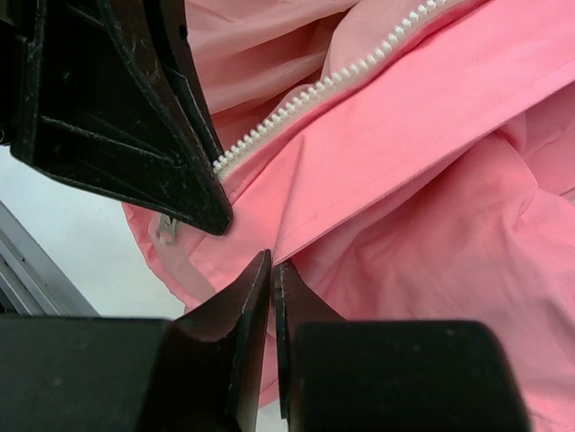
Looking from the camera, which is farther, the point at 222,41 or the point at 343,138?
the point at 222,41

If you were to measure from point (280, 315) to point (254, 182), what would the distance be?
77 mm

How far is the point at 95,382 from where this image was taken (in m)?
0.030

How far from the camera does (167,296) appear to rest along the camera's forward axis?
11.31 inches

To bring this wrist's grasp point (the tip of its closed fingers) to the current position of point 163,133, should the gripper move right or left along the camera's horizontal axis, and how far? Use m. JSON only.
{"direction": "left", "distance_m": 0.041}

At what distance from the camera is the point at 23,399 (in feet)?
0.096

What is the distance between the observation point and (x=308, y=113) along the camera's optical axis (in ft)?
0.443

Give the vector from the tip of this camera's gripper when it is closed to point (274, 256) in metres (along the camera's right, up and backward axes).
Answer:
(0.001, 0.004, 0.018)

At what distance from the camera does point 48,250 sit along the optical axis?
361 millimetres

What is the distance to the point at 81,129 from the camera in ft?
0.440

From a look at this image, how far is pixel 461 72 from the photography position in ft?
0.392

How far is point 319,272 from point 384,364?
11.8 centimetres

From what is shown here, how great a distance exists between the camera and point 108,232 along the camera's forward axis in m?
0.339

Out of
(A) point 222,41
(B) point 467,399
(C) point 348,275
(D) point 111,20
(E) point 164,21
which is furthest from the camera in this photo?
(A) point 222,41

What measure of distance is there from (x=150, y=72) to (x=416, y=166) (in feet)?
0.315

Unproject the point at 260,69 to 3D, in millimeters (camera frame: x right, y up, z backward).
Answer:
(-20, 110, -255)

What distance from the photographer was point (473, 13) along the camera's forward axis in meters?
0.124

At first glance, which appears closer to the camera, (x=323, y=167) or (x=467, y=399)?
(x=467, y=399)

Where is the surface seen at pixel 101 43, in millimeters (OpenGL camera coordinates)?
(-64, 61, -119)

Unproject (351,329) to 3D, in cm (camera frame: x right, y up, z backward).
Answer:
(0.6, -1.0, -3.4)

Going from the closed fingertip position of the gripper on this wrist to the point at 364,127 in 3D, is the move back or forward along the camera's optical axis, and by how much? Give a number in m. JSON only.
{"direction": "back", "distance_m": 0.023}

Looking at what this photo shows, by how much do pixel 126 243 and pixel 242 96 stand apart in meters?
0.174

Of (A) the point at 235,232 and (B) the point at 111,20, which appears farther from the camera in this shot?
(A) the point at 235,232

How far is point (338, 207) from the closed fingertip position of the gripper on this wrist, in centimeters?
4.2

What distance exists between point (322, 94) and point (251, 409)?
108mm

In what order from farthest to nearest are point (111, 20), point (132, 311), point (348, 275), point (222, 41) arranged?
point (132, 311), point (222, 41), point (348, 275), point (111, 20)

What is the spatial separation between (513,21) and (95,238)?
0.357m
